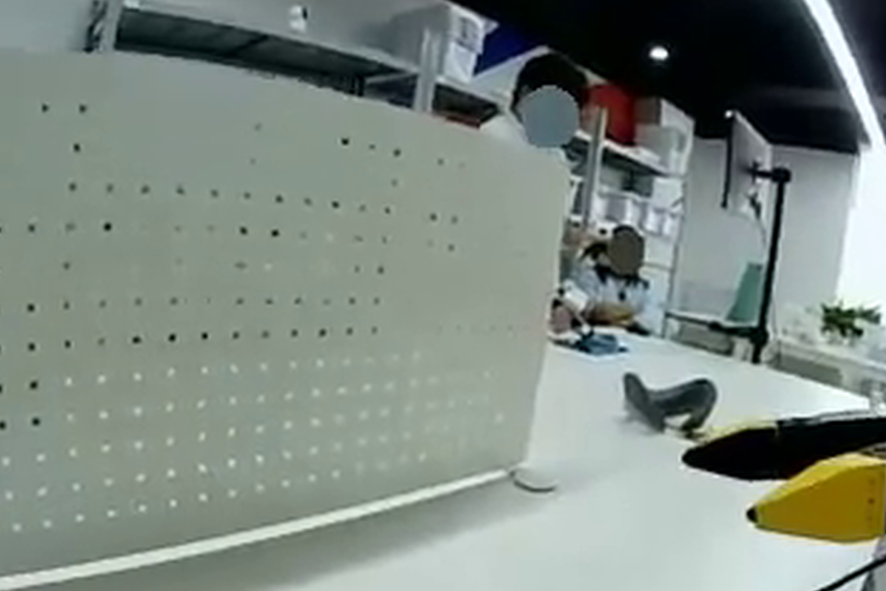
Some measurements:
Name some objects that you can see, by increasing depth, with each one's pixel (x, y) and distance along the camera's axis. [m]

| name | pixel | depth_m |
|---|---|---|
| metal shelf | [183, 32] | 1.984 |
| green chair | [739, 322] | 2.076 |
| metal shelf | [455, 100] | 3.018 |
| green potted plant | [839, 322] | 3.425 |

